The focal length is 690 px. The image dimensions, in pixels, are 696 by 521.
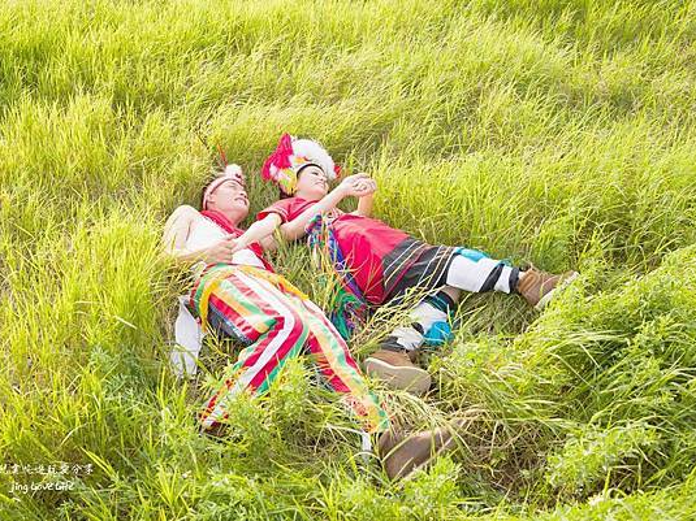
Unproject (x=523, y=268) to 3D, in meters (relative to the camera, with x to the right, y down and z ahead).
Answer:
(0.81, 0.04, 3.18)

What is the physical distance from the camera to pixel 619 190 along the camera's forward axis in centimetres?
333

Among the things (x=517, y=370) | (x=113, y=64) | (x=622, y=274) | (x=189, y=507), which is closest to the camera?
(x=189, y=507)

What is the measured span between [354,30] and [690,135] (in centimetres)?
217

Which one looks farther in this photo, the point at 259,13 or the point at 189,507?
the point at 259,13

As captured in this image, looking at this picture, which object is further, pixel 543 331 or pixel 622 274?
pixel 622 274

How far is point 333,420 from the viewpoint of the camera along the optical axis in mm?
2408

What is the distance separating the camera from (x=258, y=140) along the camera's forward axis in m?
3.79

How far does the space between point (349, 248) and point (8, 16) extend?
269 cm

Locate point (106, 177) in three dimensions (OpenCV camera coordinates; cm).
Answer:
(-120, -41, 343)

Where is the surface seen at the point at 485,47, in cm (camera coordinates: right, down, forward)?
(89, -138, 447)

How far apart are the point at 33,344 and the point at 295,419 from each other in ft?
3.16

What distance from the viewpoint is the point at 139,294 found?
2.64 meters

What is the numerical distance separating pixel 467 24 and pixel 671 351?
3.05 metres

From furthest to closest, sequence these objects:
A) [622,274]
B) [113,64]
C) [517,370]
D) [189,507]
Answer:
[113,64] → [622,274] → [517,370] → [189,507]

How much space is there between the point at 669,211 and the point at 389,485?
197 cm

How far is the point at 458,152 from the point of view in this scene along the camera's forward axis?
395 cm

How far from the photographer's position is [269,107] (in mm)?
3949

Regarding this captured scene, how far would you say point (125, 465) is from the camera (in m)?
2.25

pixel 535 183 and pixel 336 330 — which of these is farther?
pixel 535 183

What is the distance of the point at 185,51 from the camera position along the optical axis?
426cm

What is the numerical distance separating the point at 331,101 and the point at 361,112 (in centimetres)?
27

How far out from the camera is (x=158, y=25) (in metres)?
4.36
